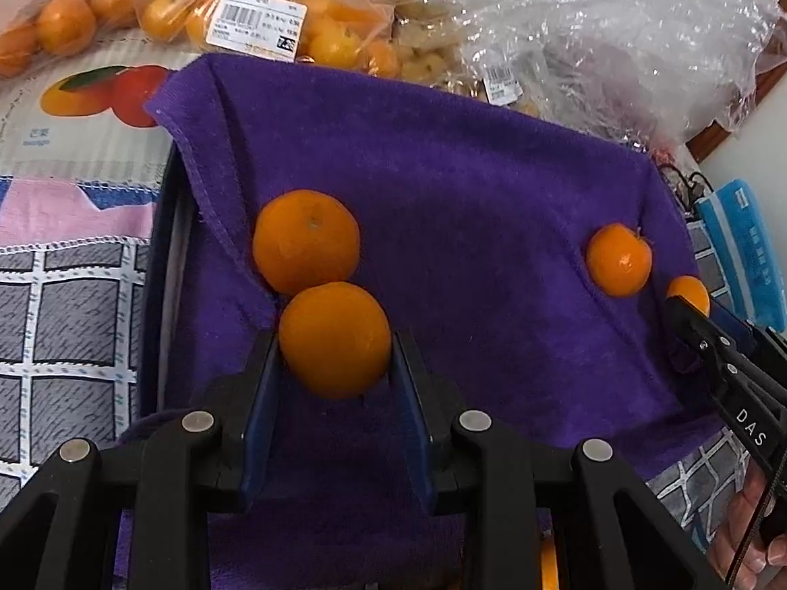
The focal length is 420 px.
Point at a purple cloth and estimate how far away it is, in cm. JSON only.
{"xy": [477, 205], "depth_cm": 21.3}
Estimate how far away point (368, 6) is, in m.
0.233
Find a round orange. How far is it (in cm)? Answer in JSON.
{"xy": [332, 330], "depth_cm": 10.6}
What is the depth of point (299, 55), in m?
0.214
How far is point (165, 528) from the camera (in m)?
0.047
